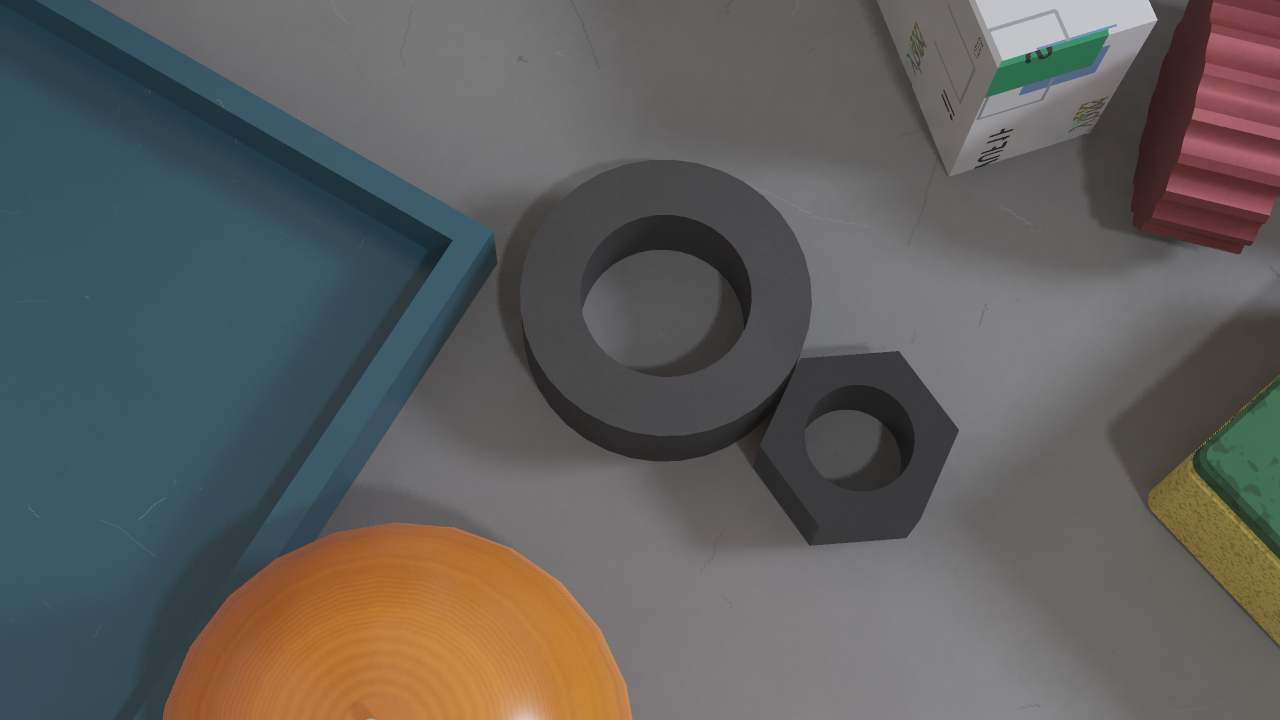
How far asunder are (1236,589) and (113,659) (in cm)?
20.8

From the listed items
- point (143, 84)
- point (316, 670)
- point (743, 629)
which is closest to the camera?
point (316, 670)

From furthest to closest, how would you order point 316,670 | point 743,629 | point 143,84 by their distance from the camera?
point 143,84 → point 743,629 → point 316,670

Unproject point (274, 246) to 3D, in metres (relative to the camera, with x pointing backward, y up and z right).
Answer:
(-0.389, 0.022, -0.071)

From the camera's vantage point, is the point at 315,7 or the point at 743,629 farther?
the point at 315,7

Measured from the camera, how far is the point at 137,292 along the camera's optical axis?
38.5 centimetres

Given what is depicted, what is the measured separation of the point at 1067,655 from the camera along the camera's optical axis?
372mm

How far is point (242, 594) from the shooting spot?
0.32 m

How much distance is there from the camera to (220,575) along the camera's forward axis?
36.9 centimetres

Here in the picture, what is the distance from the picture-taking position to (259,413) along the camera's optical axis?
0.38m

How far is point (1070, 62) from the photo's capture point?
361 millimetres

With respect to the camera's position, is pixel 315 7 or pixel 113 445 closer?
pixel 113 445

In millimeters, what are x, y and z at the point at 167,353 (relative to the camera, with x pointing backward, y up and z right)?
(-382, 1, -91)

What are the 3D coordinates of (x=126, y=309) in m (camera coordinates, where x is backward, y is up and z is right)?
(-0.384, 0.010, -0.099)

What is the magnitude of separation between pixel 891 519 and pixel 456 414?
0.09 m

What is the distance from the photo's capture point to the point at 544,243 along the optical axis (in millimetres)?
373

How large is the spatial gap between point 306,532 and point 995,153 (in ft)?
0.50

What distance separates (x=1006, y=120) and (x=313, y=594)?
16.2 cm

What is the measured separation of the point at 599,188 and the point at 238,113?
0.232ft

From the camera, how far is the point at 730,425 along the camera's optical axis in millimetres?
366

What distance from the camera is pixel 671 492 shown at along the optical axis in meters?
0.38

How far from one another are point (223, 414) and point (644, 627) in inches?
3.52

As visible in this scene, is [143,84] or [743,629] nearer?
[743,629]
